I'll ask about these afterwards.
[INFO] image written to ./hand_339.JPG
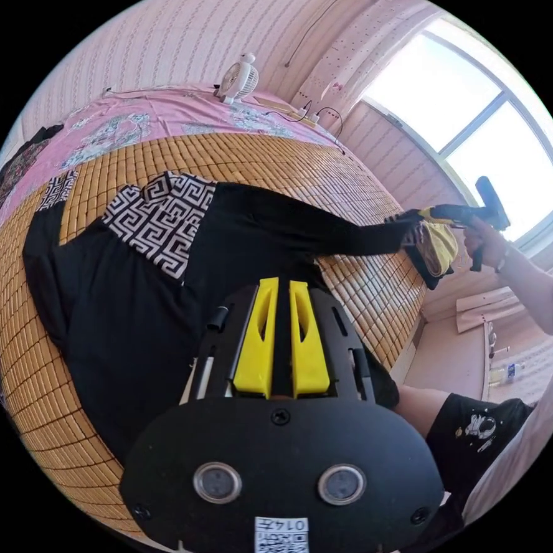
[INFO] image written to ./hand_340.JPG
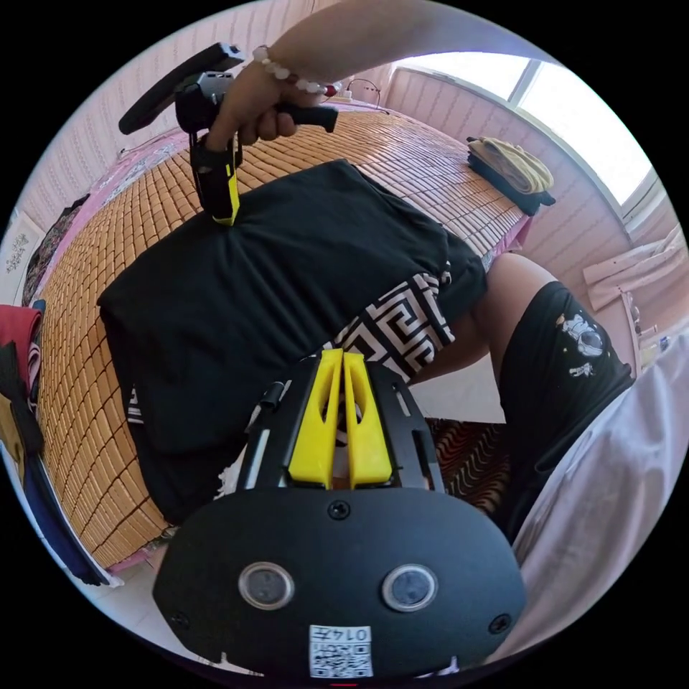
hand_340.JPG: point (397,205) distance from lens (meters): 0.242
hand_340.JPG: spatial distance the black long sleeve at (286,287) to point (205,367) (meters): 0.108
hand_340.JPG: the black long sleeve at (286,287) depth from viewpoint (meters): 0.188
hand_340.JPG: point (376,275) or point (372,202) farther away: point (372,202)
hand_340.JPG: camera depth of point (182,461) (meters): 0.127
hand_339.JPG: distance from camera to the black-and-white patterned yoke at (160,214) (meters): 0.261
